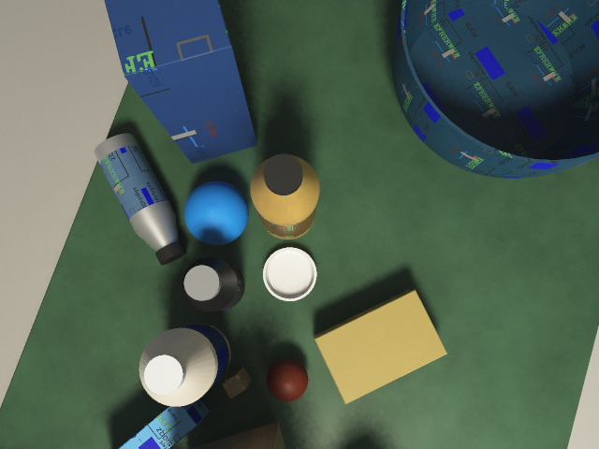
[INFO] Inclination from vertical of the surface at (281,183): 90 degrees
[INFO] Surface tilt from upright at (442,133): 1 degree
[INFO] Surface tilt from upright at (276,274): 90 degrees
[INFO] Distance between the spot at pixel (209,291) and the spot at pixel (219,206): 10.5cm
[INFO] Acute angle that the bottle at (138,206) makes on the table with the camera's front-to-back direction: 30 degrees
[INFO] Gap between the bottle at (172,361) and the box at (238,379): 0.5cm
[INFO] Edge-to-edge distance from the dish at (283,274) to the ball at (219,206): 3.9cm
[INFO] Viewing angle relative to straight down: 8 degrees
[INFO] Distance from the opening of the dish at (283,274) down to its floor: 0.9cm
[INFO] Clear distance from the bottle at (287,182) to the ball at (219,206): 1.0cm
